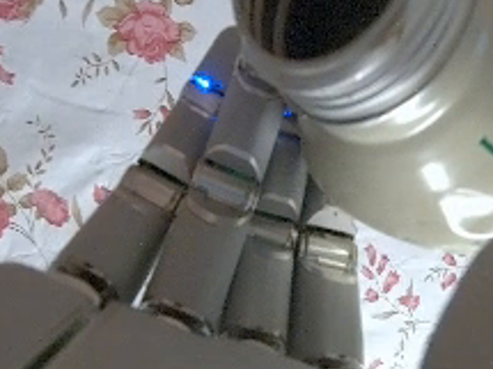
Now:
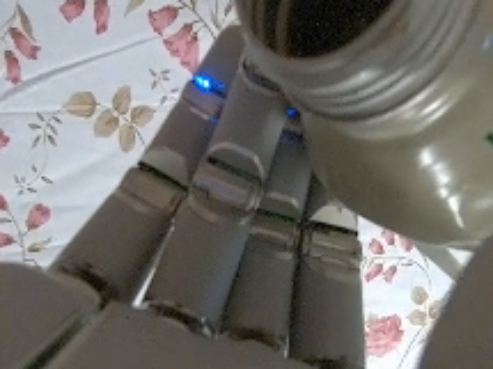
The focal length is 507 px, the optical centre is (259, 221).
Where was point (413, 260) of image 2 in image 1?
hidden
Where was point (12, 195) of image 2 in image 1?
hidden
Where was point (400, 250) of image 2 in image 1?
hidden
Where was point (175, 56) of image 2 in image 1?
hidden
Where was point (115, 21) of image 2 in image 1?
hidden
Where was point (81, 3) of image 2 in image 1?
hidden
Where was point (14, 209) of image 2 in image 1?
hidden
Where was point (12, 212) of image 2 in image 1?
hidden
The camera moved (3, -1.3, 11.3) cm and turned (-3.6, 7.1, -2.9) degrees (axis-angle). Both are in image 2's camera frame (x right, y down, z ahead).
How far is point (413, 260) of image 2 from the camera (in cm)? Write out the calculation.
Match in image 1: hidden, so can't triangulate
Depth ≈ 55.7 cm
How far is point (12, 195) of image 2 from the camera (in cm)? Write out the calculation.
Match in image 1: hidden, so can't triangulate
Depth ≈ 41.7 cm
